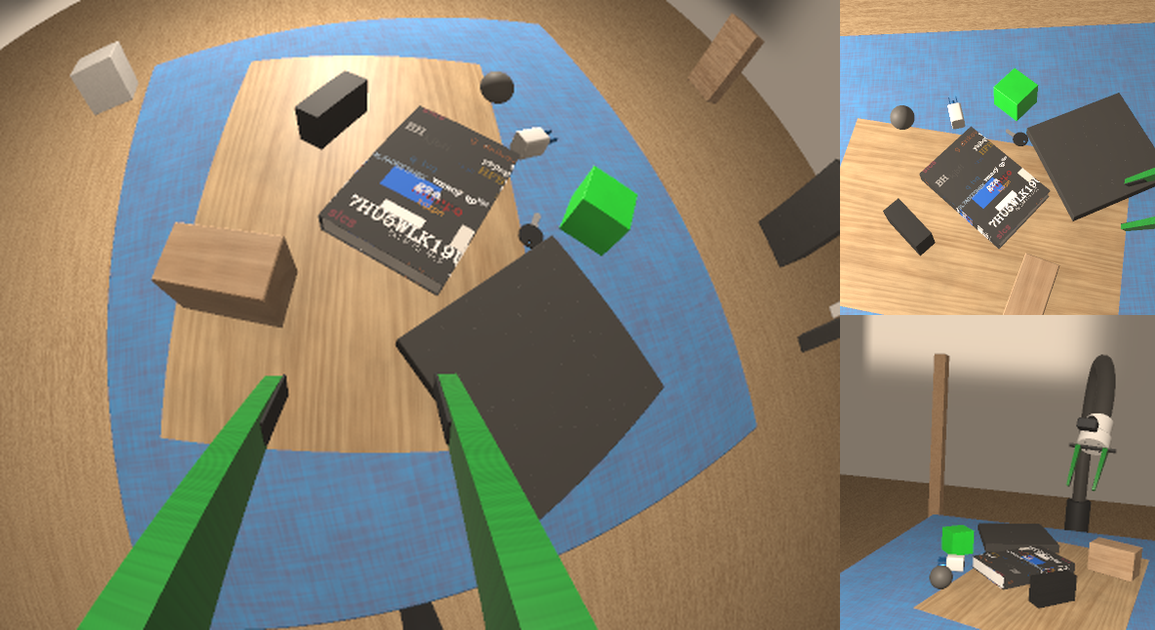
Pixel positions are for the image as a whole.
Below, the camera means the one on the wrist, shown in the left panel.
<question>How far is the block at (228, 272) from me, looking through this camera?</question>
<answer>Approximately 24.2cm.</answer>
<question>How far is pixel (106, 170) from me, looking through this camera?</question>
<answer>Approximately 114.0cm.</answer>
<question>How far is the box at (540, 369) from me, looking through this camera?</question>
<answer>Approximately 29.2cm.</answer>
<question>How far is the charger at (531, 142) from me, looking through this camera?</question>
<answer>Approximately 36.7cm.</answer>
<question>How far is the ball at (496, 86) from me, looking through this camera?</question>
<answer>Approximately 38.7cm.</answer>
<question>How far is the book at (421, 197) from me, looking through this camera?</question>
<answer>Approximately 32.7cm.</answer>
